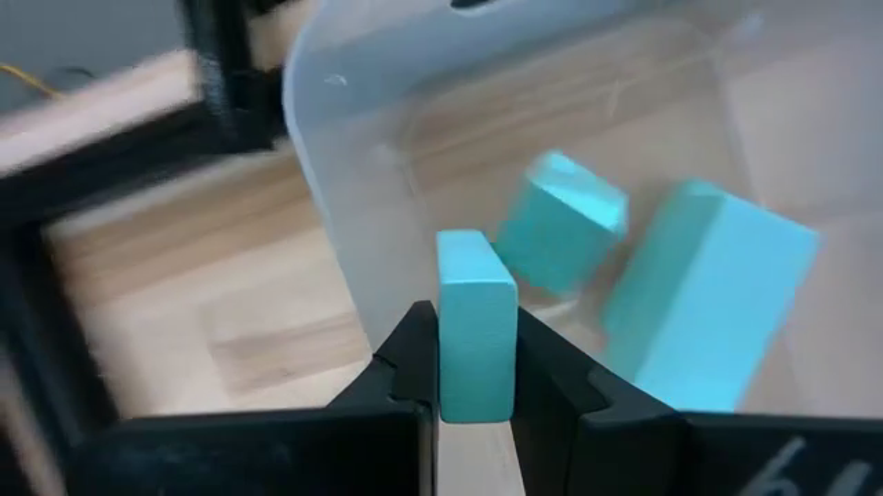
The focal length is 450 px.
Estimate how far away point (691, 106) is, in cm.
16.0
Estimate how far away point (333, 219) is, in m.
0.175
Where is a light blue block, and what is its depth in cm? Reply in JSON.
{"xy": [697, 307], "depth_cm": 12.1}
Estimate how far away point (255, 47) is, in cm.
15.8
